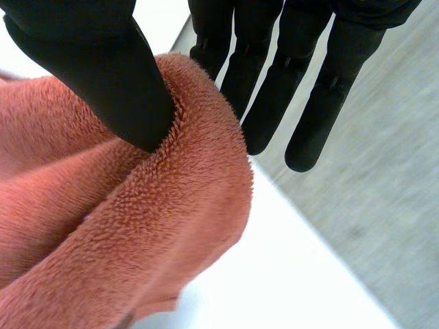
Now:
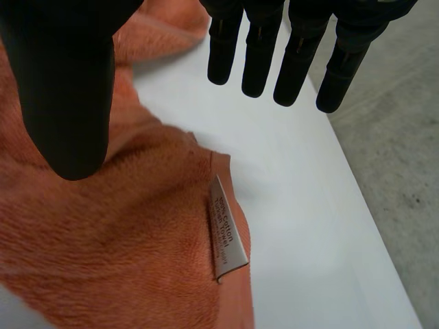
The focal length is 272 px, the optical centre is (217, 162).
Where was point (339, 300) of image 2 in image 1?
out of view
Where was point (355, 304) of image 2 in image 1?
out of view
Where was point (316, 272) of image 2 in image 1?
out of view
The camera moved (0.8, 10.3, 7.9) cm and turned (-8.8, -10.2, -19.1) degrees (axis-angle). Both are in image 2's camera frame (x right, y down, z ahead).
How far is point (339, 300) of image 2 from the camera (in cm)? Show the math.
Match in image 1: out of view, so can't triangulate
Depth by eye ~ 29.2 cm
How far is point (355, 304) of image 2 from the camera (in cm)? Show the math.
Match in image 1: out of view, so can't triangulate
Depth by eye ~ 31.2 cm
